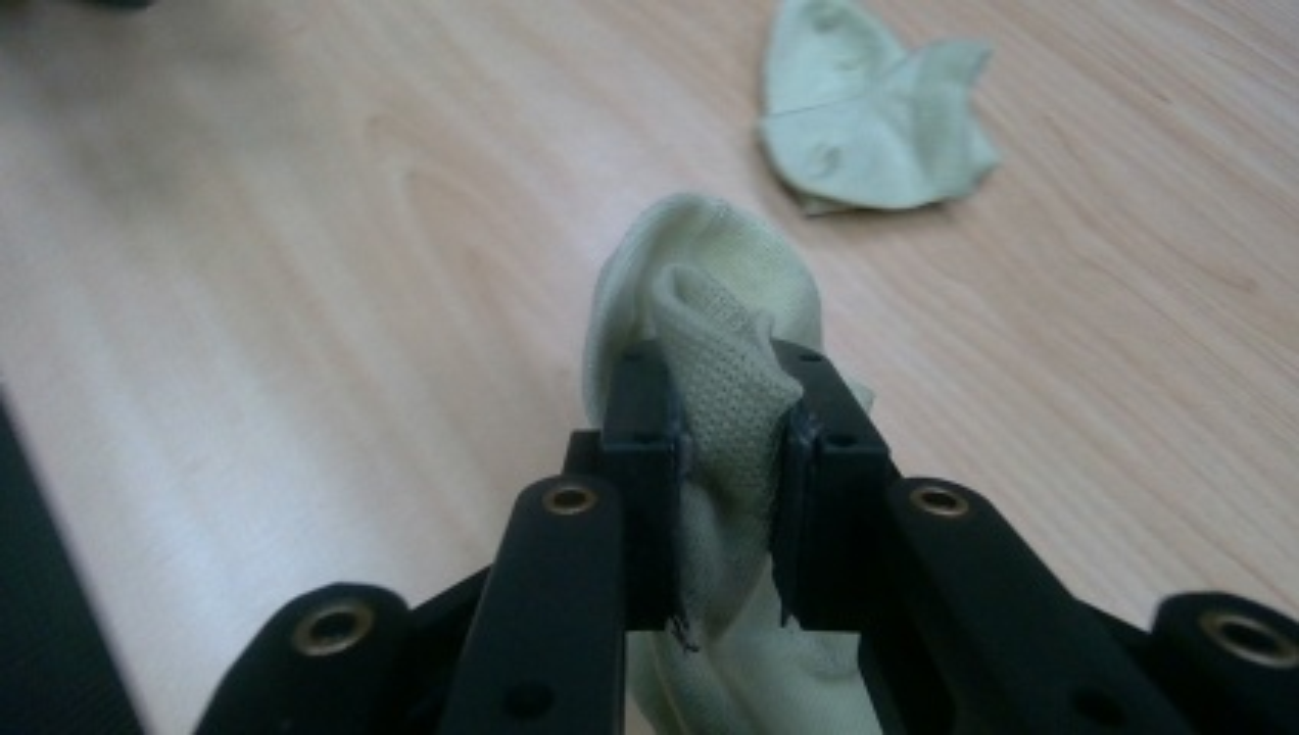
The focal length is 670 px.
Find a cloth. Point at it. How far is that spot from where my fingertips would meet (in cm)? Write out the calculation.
Where the fingertips would meet: pixel (701, 405), depth ≈ 11.2 cm
Cloth: pixel (877, 145), depth ≈ 23.6 cm
Forward = object depth − fingertip depth = 23.6 − 11.2 = 12.4 cm
Right of the fingertips ≈ 7.3 cm
Down from the fingertips ≈ -8.5 cm
Distance = √(forward² + right² + down²) = √(12.4² + 7.3² + (-8.5)²) = 16.7 cm
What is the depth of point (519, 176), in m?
0.23
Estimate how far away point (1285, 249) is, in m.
0.25
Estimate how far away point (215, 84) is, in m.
0.23
